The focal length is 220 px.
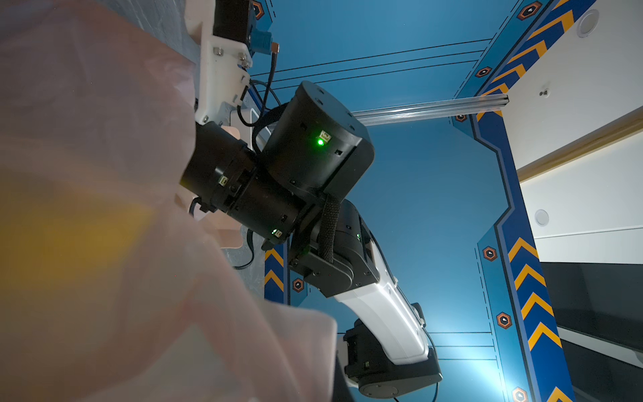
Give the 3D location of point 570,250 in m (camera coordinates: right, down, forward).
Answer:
(1.976, 0.378, 1.724)

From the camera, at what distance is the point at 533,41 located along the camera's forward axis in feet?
2.111

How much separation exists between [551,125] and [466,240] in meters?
1.826

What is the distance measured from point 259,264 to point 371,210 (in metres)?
0.452

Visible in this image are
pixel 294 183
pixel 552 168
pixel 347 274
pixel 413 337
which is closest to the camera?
pixel 294 183

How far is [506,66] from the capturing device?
0.727 metres

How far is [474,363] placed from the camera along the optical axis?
0.712 meters

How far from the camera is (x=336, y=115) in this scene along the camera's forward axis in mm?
151

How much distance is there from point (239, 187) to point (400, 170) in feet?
2.678

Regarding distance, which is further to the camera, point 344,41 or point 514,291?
point 514,291

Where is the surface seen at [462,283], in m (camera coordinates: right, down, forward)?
(0.511, 0.274, 0.766)

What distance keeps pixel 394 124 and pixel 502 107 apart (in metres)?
0.400

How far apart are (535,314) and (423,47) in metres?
0.854

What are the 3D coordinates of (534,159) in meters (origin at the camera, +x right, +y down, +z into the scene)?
(1.937, -0.308, 1.961)

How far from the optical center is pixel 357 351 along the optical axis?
351mm

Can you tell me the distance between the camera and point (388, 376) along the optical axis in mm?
306

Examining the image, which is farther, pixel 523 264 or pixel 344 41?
pixel 523 264

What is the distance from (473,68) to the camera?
28.80 inches

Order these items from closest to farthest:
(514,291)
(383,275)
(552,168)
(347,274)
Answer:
(347,274)
(383,275)
(514,291)
(552,168)

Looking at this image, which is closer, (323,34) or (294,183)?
(294,183)

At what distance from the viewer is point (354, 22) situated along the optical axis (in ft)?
1.897

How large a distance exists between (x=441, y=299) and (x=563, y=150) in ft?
6.103

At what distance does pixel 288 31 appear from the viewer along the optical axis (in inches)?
23.33
